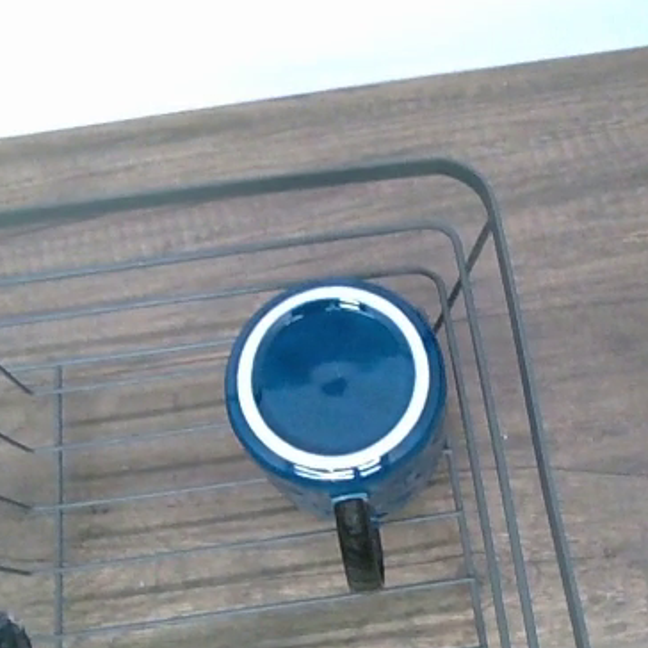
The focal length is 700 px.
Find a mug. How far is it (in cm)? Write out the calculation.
Position in the image: (335, 367)
Edge pixels: (274, 483), (441, 355)
Apparent span = √((441 - 274)² + (483 - 355)²) = 210 px
True span ≈ 7.6 cm
Depth = focal length × true span / apparent span = 700 × 7.6 / 210 = 25.3 cm
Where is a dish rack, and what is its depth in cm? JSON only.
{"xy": [2, 435], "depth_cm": 36.1}
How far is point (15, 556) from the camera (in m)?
0.348
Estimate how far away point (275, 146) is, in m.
0.417
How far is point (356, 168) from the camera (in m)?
0.276
